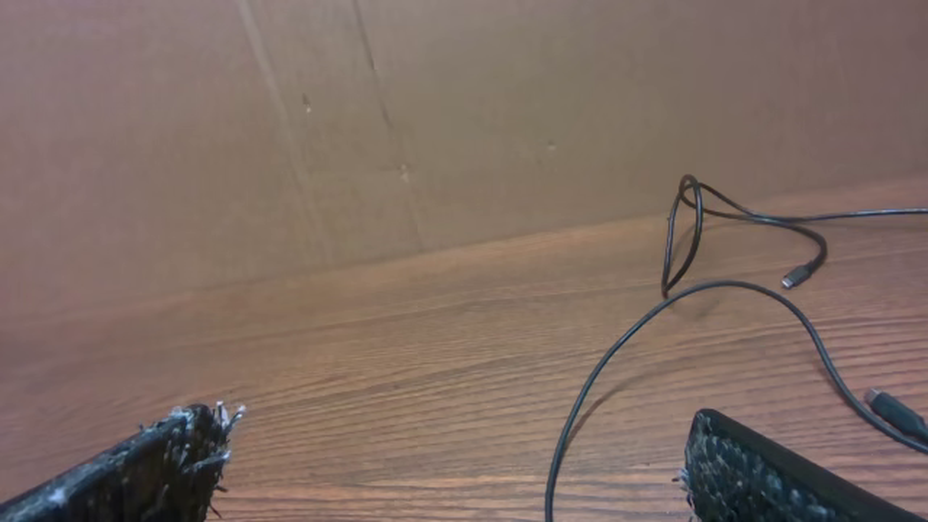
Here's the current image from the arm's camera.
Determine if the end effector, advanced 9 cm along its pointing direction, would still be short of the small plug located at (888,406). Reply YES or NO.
YES
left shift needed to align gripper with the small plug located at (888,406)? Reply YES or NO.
NO
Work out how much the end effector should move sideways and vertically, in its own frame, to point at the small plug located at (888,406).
24.7 cm right, 11.9 cm down
